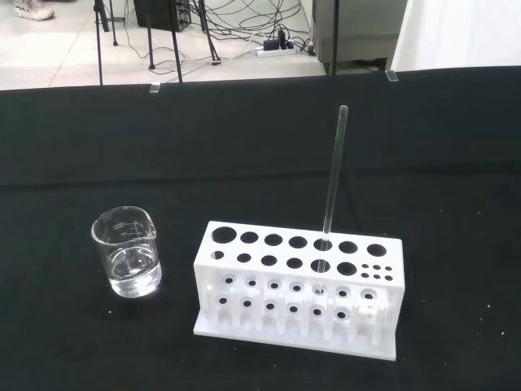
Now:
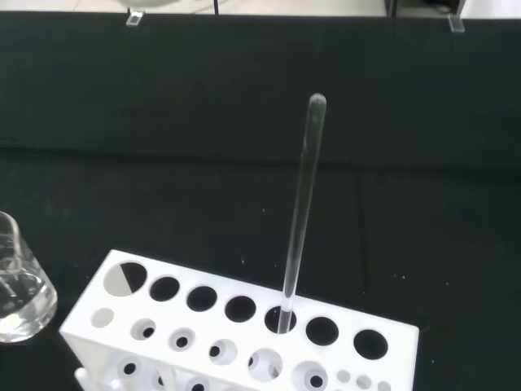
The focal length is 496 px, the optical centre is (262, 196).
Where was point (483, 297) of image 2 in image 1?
[435, 239]
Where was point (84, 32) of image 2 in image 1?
[119, 100]
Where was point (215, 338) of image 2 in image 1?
[288, 258]
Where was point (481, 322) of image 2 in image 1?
[436, 252]
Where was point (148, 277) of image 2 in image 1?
[237, 233]
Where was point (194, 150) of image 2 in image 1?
[226, 172]
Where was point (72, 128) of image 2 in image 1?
[133, 166]
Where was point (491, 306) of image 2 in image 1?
[441, 243]
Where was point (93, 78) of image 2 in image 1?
[137, 131]
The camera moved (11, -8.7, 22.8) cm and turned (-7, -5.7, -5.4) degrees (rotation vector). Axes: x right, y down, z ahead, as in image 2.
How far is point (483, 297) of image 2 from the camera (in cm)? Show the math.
Same point in image 1: (435, 239)
Lens distortion: small
Corrected for the turn = (435, 239) rotated by (7, 5.7, 5.4) degrees = (489, 198)
Shift in y = 198 - 297 = -99 px
Pixels from centre = 198 - 196 = 2 px
Depth = (focal length * move down - pixels from centre * move ahead) / shift = (496 * (-8.7) - 2 * 22.8) / (-99) = (-4315.2 - 45.6) / (-99) = -4360.8 / (-99) = 44.0 cm
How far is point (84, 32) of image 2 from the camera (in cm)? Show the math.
Same point in image 1: (119, 100)
Lens distortion: small
Corrected for the turn = (119, 100) rotated by (7, 5.7, 5.4) degrees = (180, 27)
Shift in x = 180 - 84 = 96 px
Pixels from centre = 180 - 262 = -82 px
Depth = (focal length * move right - pixels from centre * move ahead) / shift = (496 * 11 - (-82) * 22.8) / 96 = (5456 - (-1869.6)) / 96 = 7325.6 / 96 = 76.3 cm
